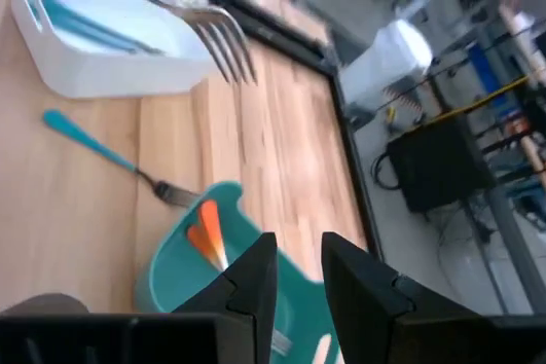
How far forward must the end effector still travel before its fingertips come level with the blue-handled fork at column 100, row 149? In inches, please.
9.1 inches

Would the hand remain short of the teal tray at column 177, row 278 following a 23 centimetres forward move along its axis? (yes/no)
no

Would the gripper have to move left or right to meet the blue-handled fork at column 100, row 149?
left

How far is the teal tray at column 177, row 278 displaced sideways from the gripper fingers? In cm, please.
left 10.6 centimetres

